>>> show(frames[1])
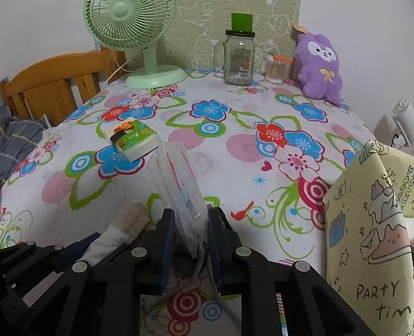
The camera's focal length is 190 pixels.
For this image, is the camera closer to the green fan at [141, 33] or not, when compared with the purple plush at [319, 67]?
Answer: yes
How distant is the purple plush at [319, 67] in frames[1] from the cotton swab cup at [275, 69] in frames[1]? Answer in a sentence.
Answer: The purple plush at [319, 67] in frames[1] lies at a distance from the cotton swab cup at [275, 69] in frames[1] of about 4.9 inches.
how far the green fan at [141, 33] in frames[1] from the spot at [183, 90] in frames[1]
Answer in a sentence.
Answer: In the real scene, the green fan at [141, 33] in frames[1] and the spot at [183, 90] in frames[1] are separated by 6.6 inches, point to point.
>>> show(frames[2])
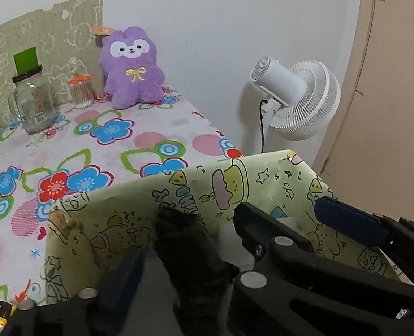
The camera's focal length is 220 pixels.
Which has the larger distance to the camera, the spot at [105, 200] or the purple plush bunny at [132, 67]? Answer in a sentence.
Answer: Of the spot at [105, 200] and the purple plush bunny at [132, 67], the one farther from the camera is the purple plush bunny at [132, 67].
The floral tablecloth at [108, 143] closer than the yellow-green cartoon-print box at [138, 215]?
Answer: no
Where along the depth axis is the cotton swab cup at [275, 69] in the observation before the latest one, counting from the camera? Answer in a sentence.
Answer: The distance between the lens and the cotton swab cup at [275, 69] in the observation before the latest one is 18.0 inches.
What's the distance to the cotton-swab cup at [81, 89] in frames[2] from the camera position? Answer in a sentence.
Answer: The cotton-swab cup at [81, 89] in frames[2] appears at a camera distance of 17.1 inches.
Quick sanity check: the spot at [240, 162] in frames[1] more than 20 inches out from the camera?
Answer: no
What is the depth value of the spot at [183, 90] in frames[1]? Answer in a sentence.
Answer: Seen from the camera, the spot at [183, 90] in frames[1] lies at a depth of 16.5 inches.
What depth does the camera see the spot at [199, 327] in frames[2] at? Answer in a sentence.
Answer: The z-distance from the camera to the spot at [199, 327] in frames[2] is 4.4 inches.
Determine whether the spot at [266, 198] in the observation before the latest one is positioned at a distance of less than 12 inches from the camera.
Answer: yes
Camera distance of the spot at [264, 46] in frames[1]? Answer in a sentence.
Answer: The estimated depth of the spot at [264, 46] in frames[1] from the camera is 19.1 inches.
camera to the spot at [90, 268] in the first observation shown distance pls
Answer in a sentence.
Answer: The distance from the camera to the spot at [90, 268] in the first observation shown is 2.5 inches.
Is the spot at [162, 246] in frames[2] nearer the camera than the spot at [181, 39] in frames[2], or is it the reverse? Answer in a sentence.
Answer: Between the spot at [162, 246] in frames[2] and the spot at [181, 39] in frames[2], the lens is nearest to the spot at [162, 246] in frames[2].
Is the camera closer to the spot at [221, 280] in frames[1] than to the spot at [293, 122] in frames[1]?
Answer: yes
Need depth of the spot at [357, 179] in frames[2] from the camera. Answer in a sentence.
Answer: The scene depth at the spot at [357, 179] in frames[2] is 37.5 inches.
